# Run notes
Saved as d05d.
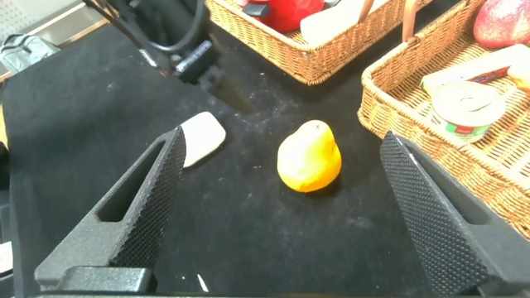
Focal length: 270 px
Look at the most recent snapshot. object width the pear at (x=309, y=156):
7.2 centimeters
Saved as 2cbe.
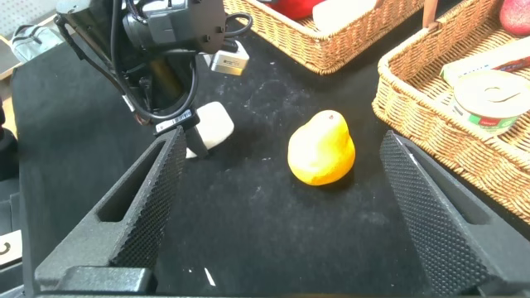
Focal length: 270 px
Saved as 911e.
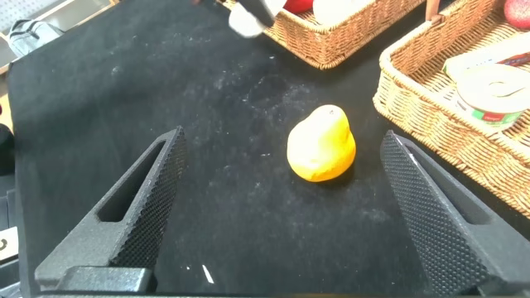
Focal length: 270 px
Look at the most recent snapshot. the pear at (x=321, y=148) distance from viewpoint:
26.2 centimeters
